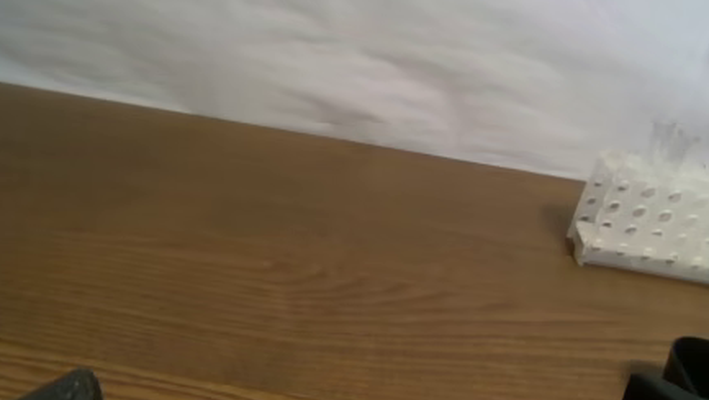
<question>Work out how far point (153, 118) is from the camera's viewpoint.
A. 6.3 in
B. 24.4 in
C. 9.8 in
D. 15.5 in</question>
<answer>B.</answer>
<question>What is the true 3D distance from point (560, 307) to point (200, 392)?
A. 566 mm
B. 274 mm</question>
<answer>B.</answer>
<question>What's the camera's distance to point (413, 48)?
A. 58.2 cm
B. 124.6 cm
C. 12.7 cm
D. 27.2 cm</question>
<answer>A.</answer>
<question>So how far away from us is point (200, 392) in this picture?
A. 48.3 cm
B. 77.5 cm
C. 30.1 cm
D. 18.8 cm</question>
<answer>C.</answer>
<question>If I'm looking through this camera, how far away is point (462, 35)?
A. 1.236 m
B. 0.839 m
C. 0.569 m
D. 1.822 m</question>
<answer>C.</answer>
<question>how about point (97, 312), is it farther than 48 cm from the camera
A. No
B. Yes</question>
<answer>A.</answer>
